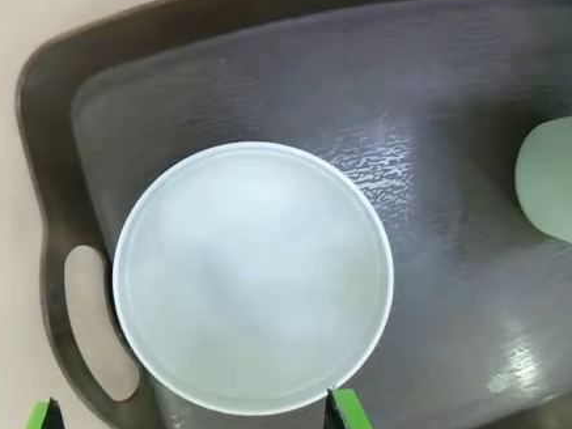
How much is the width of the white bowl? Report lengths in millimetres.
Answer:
About 116 mm across.
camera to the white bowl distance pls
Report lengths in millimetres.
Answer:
222 mm, roughly.
